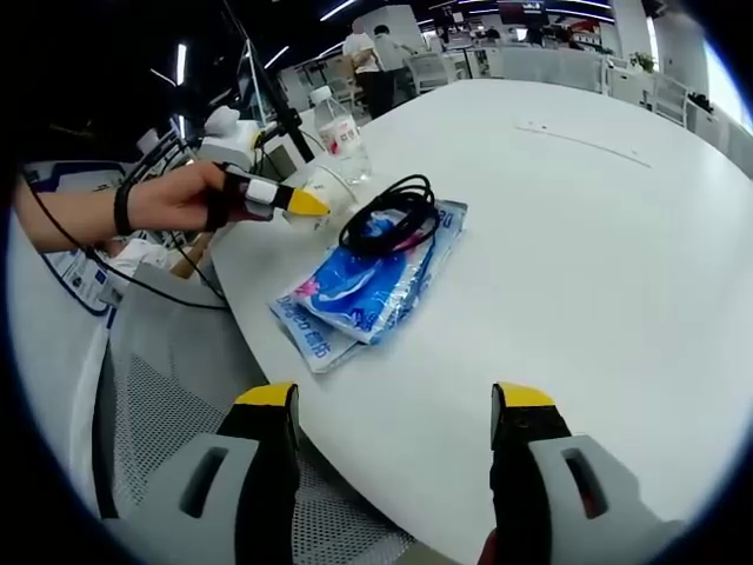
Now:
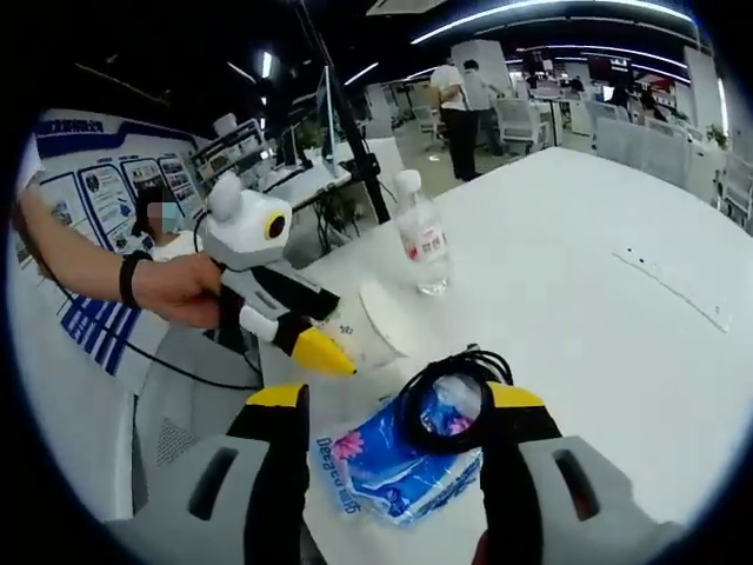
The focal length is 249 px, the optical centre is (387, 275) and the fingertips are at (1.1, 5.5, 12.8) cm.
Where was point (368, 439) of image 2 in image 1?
[323, 277]
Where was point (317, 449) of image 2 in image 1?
[278, 305]
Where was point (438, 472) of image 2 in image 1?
[394, 275]
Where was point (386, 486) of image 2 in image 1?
[347, 302]
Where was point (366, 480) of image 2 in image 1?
[325, 296]
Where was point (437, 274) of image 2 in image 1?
[357, 166]
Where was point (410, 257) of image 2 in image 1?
[332, 153]
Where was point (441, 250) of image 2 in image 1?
[357, 140]
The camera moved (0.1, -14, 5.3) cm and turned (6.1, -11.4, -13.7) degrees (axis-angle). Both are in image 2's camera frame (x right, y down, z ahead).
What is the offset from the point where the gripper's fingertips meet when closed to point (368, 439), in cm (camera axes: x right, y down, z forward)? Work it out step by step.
Match in image 1: (323, 277)
Lens distortion: too large to triangulate
Depth: about 20.5 cm
Right of the camera: about -1.9 cm
Down from the camera: about 16.1 cm
From the fingertips = (right, down, depth) - fingertips = (-1.9, 16.1, 20.5) - (1.1, 5.5, 12.8) = (-3.0, 10.6, 7.7) cm
Between the fingers? no
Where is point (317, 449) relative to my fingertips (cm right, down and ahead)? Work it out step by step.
Match in image 1: (278, 305)
Lens distortion: too large to triangulate
Depth: about 19.9 cm
Right of the camera: about -7.2 cm
Down from the camera: about 17.5 cm
From the fingertips = (right, down, depth) - fingertips = (-7.2, 17.5, 19.9) - (1.1, 5.5, 12.8) = (-8.3, 12.0, 7.1) cm
Between the fingers? no
